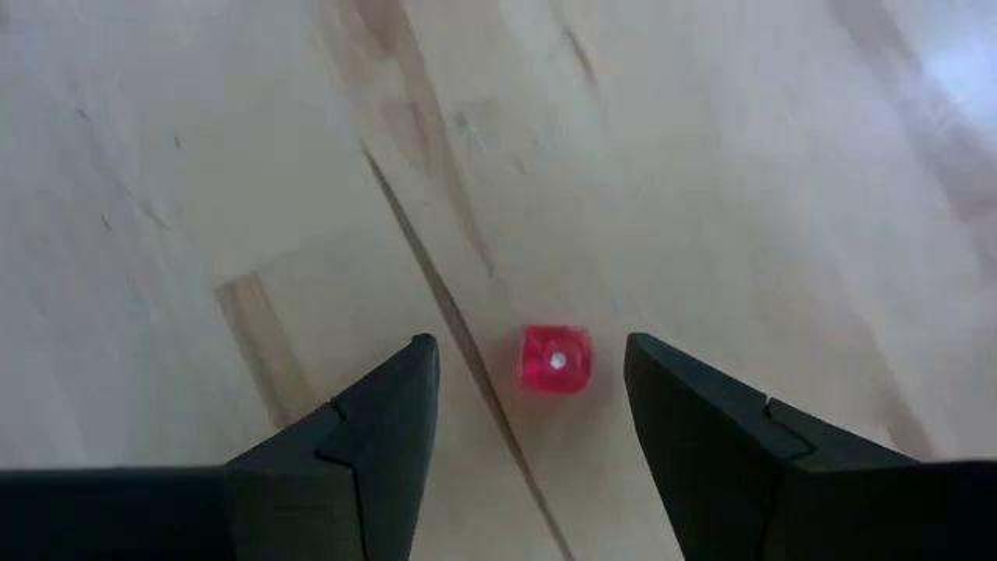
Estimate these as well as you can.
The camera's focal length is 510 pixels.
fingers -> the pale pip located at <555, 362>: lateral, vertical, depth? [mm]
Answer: 2 to the right, then 1 up, then 1 back
